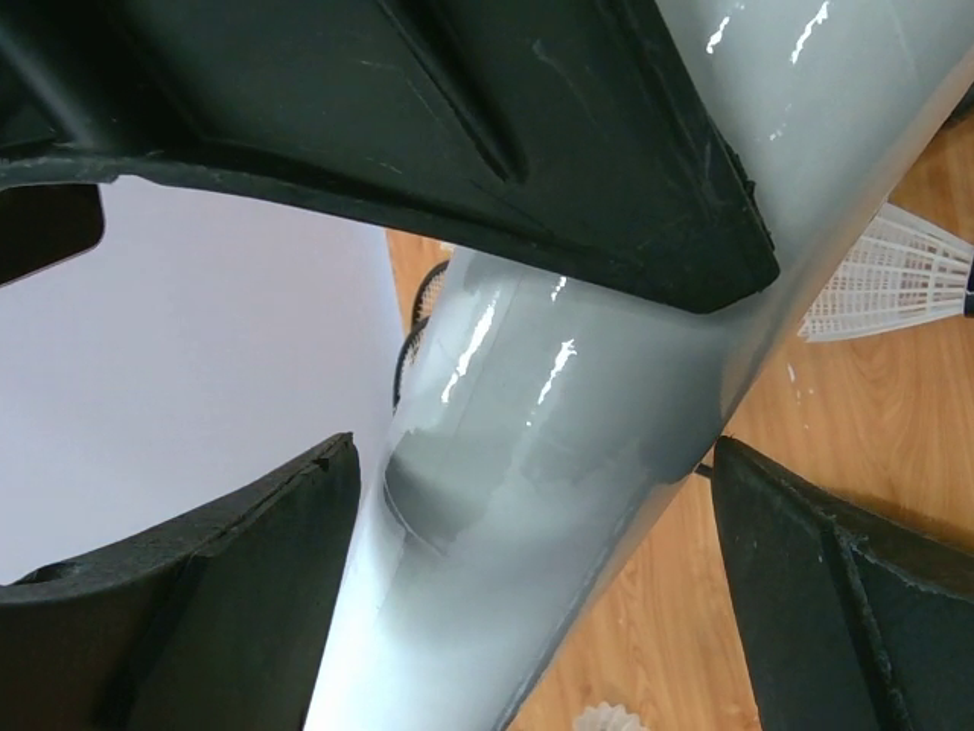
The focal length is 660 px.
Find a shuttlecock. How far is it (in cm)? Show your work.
Position in the image: (916, 277)
Edge pixels: (919, 218), (930, 321)
Size in pixels = sqrt((930 - 919)^2 + (321 - 218)^2) = 104 px
Actual size: about 3.8 cm
Depth = focal length * actual size / size in pixels = 660 * 3.8 / 104 = 24.1 cm
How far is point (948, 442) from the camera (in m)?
0.264
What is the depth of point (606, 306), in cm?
9.8
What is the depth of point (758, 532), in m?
0.119
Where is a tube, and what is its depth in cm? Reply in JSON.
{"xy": [576, 389], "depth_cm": 10.5}
